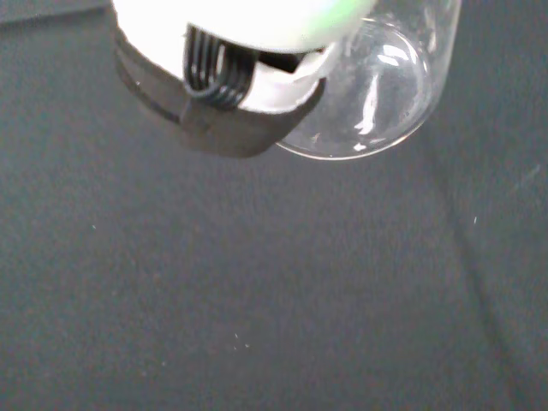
Between the cloth @ [258, 292] and the spot at pixel [34, 369], the distance is 0.107 m.
Between the cloth @ [258, 292] and the spot at pixel [51, 63], the one that lies farther from the camera is the spot at pixel [51, 63].
The range from the camera to the spot at pixel [84, 310] is 0.249 m.
The spot at pixel [34, 369] sits 0.239 m from the camera.
The picture puts the spot at pixel [234, 248] at a depth of 0.255 m.
The spot at pixel [211, 352] sits 0.238 m from the camera.
